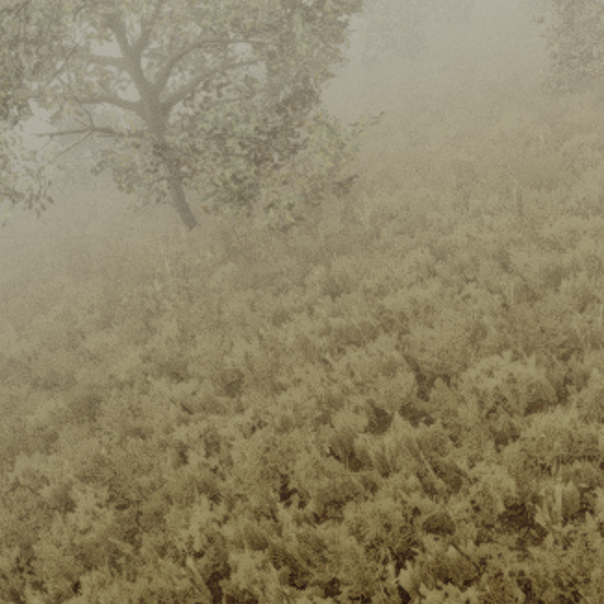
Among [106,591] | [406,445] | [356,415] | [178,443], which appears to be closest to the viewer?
[106,591]

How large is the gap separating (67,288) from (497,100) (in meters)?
10.3

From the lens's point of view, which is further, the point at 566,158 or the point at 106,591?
the point at 566,158

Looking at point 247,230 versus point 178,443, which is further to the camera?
point 247,230

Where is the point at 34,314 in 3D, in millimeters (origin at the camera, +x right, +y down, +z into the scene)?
(-5328, 253, 11583)

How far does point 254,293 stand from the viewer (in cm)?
913

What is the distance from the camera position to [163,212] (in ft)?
48.0

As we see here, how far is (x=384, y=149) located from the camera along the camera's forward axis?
13.7 metres

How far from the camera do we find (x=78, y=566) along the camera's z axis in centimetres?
555

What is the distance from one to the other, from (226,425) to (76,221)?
12624mm

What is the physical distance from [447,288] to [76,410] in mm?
5133

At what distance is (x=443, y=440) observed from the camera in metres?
5.27

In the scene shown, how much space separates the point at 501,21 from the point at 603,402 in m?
22.7

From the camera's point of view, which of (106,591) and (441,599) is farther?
(106,591)

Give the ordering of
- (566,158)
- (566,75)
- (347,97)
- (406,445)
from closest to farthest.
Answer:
(406,445) < (566,158) < (566,75) < (347,97)

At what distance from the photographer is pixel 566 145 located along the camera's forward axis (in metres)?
9.57

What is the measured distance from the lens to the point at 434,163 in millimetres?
10425

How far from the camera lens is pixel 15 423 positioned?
733 cm

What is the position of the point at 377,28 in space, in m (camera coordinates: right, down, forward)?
(2.75, -10.13, 22.71)

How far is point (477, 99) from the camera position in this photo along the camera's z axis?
13777mm

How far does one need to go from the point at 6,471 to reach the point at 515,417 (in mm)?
5701

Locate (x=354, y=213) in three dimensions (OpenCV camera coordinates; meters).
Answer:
(0.93, -1.56, 10.75)

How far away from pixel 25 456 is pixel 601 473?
19.6 ft
